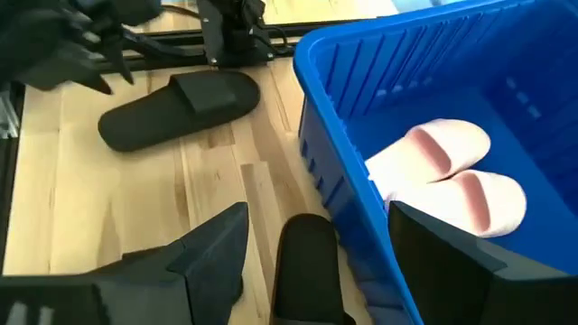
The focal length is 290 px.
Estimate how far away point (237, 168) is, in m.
0.475
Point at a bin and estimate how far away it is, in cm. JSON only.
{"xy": [470, 61], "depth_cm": 50.5}
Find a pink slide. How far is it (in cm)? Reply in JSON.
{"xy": [444, 144], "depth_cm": 45.5}
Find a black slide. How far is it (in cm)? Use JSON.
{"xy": [205, 98], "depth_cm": 46.5}
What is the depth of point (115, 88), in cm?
50.6
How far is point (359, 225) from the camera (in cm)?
33.3
